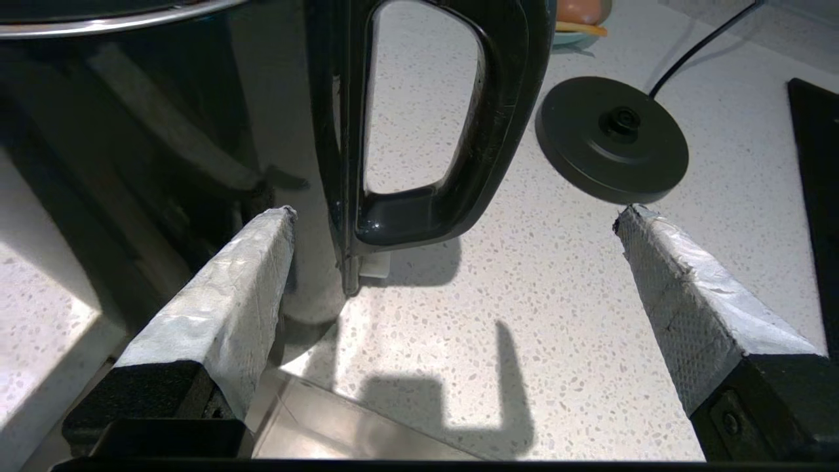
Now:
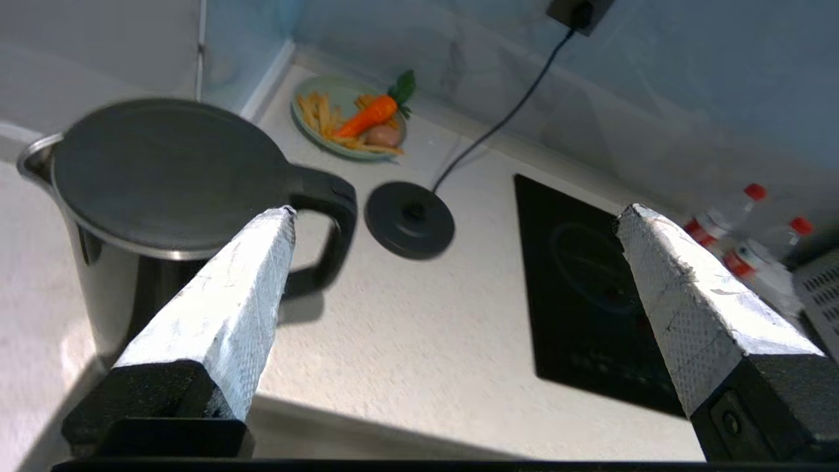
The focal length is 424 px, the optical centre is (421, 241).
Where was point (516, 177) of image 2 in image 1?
[792, 85]
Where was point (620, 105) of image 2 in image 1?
out of view
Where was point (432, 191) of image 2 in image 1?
[650, 96]
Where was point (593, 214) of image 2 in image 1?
out of view
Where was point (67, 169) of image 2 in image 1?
out of view
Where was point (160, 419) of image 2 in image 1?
on the gripper
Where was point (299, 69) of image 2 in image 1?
out of view
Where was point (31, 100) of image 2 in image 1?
out of view
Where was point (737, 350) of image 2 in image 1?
on the gripper
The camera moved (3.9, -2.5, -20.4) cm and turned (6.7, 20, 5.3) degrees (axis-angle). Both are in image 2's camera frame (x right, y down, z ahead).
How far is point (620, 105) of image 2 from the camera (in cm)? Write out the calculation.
Match in image 1: out of view, so can't triangulate
Estimated depth ≈ 81.3 cm
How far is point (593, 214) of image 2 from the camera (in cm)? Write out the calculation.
Match in image 1: out of view, so can't triangulate
Estimated depth ≈ 87.9 cm
